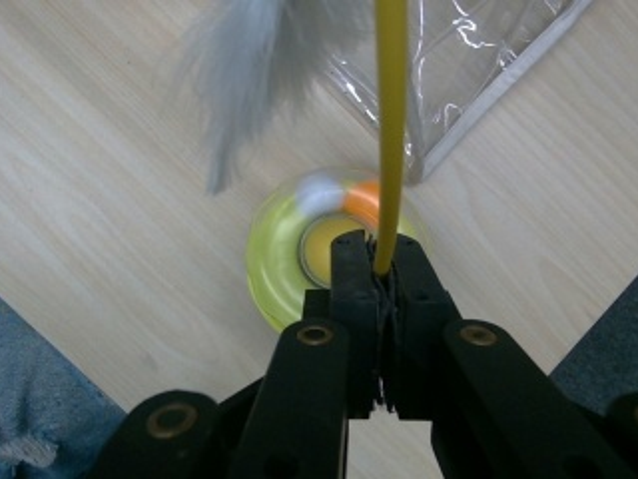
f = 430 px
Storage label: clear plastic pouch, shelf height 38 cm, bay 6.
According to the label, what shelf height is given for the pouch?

The label gives a shelf height of 38 cm.

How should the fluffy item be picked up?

Grip it gently so its soft fibres aren't pulled out or crushed.

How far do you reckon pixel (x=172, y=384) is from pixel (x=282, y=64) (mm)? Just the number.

211

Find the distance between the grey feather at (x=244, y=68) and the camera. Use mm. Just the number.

273

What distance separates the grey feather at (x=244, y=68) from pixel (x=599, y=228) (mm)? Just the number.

256

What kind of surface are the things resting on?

A light wood-grain surface

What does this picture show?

A black gripper holds a thin yellow stick above a light wood-look surface, with a round, mostly yellow-green object, something grey and fluffy, and a clear plastic pouch nearby.

